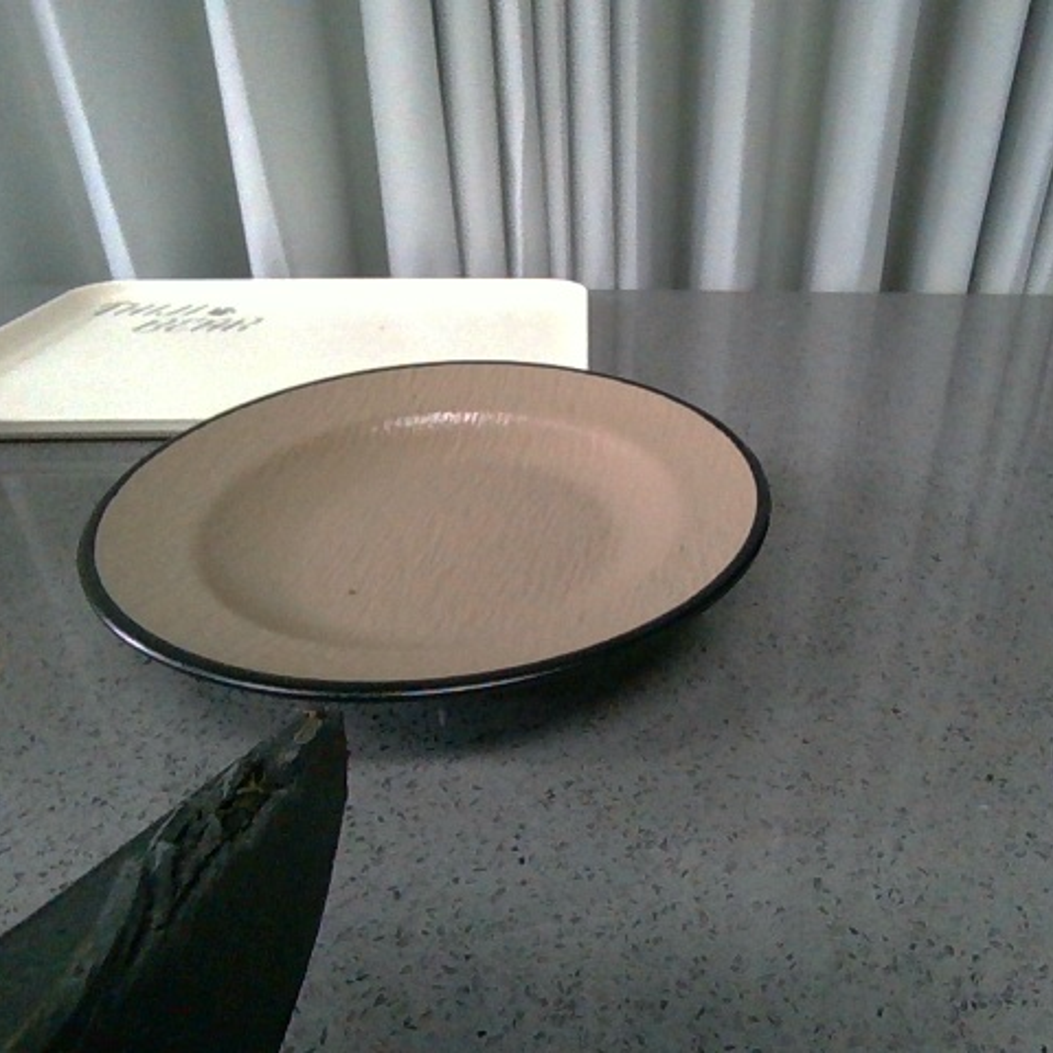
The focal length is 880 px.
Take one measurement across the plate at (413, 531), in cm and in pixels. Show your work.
Actual size ~ 21.5 cm
Opposite edges: (79, 566), (766, 494)
Size in pixels = sqrt((766 - 79)**2 + (566 - 494)**2) = 691 px
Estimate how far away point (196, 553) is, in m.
0.287
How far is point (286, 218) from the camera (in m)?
0.675
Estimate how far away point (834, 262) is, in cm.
71.6
